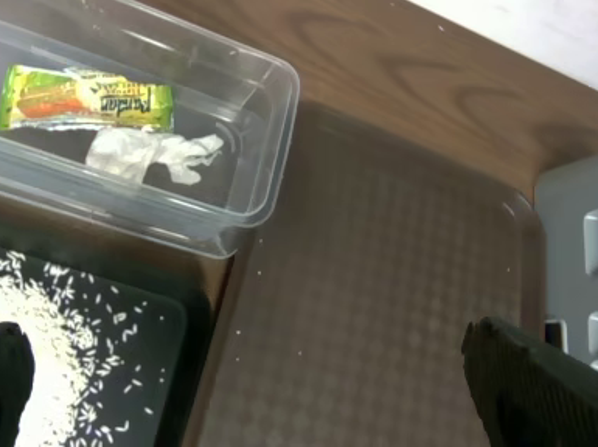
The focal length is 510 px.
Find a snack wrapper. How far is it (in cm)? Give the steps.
Location: (76, 98)
Edge pixels: (2, 97), (171, 99)
Span in the image = sqrt((171 - 2)**2 + (99 - 97)**2) = 169 px
Physical span ~ 13.2 cm
Distance = focal length * physical span / span in the image = 510 * 13.2 / 169 = 39.8 cm
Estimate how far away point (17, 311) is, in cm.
35.5
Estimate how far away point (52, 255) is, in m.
0.374
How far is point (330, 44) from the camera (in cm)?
53.3
